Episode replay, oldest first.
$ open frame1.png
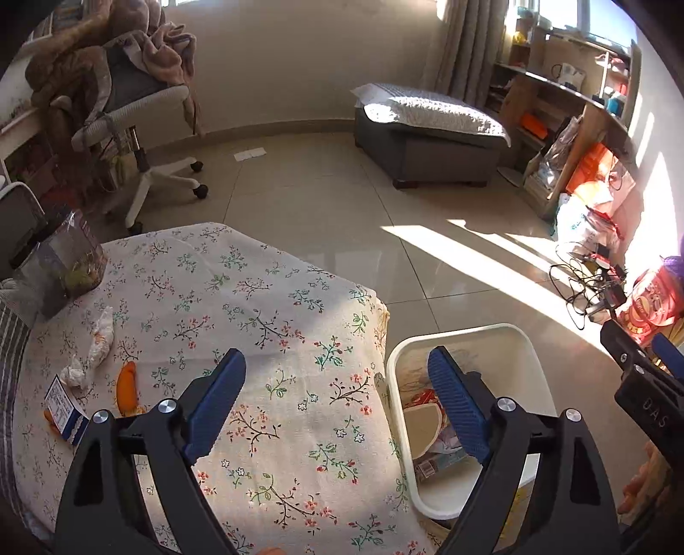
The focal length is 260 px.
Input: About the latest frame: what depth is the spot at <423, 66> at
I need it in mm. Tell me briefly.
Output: Around 1176 mm.
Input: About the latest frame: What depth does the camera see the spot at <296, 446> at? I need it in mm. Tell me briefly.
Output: Depth: 216 mm.
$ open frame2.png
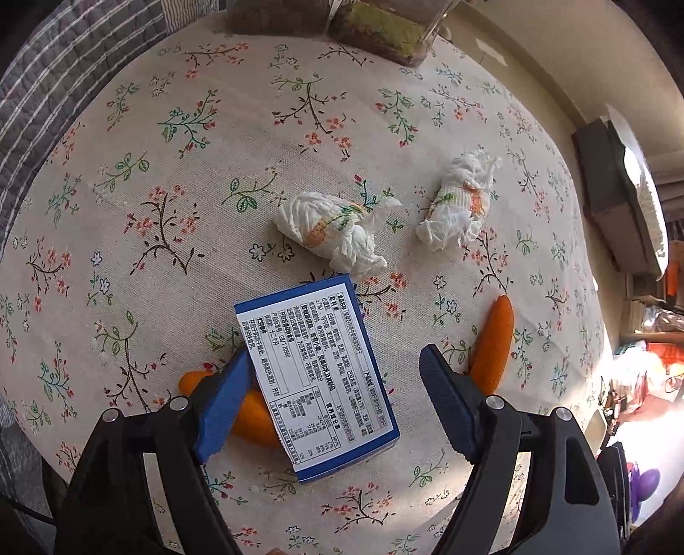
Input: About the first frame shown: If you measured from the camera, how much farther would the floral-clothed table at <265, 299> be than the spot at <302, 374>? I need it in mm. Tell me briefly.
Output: Looks like 72 mm.
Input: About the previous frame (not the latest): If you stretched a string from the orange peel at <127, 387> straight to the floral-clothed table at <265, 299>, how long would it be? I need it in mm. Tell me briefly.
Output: Best guess: 220 mm.
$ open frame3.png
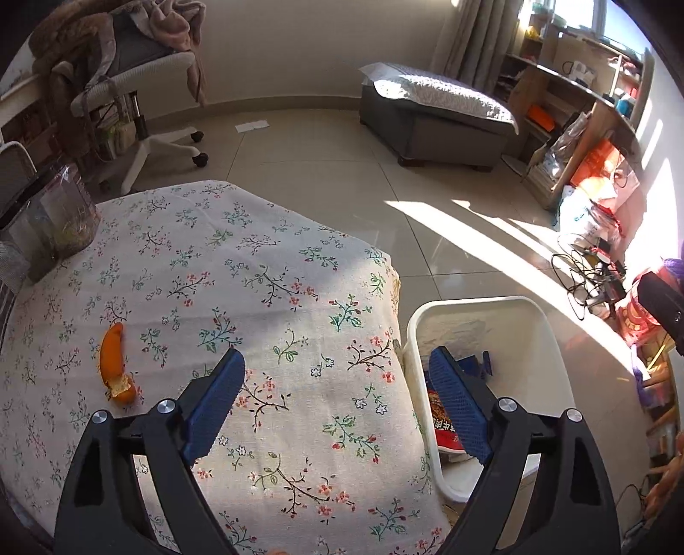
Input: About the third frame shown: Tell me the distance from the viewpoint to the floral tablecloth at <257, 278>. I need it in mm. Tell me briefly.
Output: 282 mm from the camera.
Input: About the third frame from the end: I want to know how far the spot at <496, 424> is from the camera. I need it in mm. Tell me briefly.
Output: 61 mm or so.
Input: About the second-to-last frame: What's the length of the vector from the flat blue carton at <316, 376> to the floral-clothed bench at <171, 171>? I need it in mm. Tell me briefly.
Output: About 140 mm.
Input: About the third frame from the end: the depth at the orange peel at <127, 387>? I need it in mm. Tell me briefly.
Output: 223 mm.
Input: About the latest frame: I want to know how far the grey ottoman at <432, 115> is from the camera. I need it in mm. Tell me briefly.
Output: The grey ottoman at <432, 115> sits about 800 mm away.
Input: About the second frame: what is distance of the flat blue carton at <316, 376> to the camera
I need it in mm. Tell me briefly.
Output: Estimated at 114 mm.
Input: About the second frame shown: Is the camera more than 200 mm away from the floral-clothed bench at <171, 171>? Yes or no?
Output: No.
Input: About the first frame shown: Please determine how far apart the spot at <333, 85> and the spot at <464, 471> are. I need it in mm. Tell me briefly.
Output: It's about 1821 mm.
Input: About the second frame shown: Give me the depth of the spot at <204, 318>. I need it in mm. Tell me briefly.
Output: The spot at <204, 318> sits about 123 mm away.
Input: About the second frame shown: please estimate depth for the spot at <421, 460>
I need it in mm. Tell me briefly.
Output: 145 mm from the camera.
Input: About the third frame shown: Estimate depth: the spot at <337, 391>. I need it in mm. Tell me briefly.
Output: Approximately 210 mm.
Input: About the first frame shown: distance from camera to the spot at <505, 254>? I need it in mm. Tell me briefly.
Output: The camera is 809 mm from the spot at <505, 254>.
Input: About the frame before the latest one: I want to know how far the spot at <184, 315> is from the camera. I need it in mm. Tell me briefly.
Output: The spot at <184, 315> sits about 120 mm away.
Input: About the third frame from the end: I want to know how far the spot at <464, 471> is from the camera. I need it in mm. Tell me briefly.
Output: Close to 339 mm.
